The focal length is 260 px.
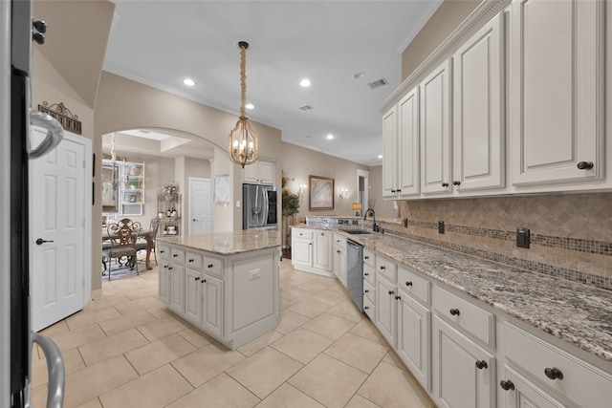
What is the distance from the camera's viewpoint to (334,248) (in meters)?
4.33

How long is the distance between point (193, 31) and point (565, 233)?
11.8 ft

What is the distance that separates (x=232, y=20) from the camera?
2.63 m

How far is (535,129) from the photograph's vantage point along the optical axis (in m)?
1.25

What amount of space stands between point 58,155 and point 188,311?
7.15 ft

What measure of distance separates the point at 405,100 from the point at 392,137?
40 centimetres

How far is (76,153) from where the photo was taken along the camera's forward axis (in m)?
2.98

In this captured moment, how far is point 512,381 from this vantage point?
1.03 m

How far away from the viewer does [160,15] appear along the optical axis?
8.41 feet

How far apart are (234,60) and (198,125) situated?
1528 mm

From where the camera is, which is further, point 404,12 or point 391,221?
point 391,221

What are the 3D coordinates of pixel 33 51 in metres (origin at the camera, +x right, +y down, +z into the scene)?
(-2.63, -1.48, 2.49)

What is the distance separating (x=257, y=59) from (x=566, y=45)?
9.86 feet

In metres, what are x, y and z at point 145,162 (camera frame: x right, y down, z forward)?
(-4.40, -1.13, 7.09)

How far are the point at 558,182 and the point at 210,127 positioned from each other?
4.63 meters

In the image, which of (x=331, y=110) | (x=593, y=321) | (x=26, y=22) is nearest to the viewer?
(x=26, y=22)

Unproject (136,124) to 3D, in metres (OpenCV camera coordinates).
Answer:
(-2.42, -1.13, 3.68)

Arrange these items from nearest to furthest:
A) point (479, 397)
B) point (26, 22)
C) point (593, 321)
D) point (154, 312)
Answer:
point (26, 22) → point (593, 321) → point (479, 397) → point (154, 312)

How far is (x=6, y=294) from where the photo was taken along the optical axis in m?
0.31

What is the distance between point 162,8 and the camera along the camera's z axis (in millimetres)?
2467

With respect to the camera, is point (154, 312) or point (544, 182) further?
point (154, 312)

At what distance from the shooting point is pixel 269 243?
2586 millimetres

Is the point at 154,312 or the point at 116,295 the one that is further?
the point at 116,295
